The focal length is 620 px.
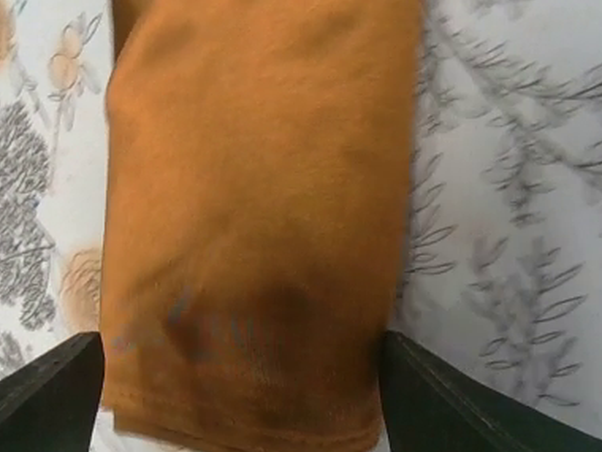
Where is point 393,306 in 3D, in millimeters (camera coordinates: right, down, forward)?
(22, 20, 151)

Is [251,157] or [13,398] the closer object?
[13,398]

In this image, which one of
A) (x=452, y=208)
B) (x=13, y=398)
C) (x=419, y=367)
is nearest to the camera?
(x=13, y=398)

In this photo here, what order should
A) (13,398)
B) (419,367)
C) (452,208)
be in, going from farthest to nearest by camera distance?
1. (452,208)
2. (419,367)
3. (13,398)

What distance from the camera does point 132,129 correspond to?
0.154 meters

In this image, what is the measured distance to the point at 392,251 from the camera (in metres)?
0.144

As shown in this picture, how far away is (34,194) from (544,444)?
18.5cm

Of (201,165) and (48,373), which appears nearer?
(48,373)

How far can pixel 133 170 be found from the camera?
0.509 feet

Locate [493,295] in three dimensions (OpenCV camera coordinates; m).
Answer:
(0.042, 0.015, 0.140)

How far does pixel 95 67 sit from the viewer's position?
0.618ft

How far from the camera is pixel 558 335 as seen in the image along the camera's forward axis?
13.4cm

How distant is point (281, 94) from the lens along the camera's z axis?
0.138m

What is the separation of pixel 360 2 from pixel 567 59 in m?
0.042

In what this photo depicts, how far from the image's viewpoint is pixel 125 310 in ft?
0.529

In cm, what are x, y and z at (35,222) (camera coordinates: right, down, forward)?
(-9.4, -0.1, 21.4)

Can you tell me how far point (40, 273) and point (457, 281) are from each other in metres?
0.149

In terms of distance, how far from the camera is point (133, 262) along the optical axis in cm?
15.8

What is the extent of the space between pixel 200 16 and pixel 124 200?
49 mm

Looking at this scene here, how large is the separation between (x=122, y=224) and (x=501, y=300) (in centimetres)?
9.4

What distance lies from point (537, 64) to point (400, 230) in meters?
0.044

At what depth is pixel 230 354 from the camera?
0.152 metres

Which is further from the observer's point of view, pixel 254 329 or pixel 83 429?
pixel 254 329
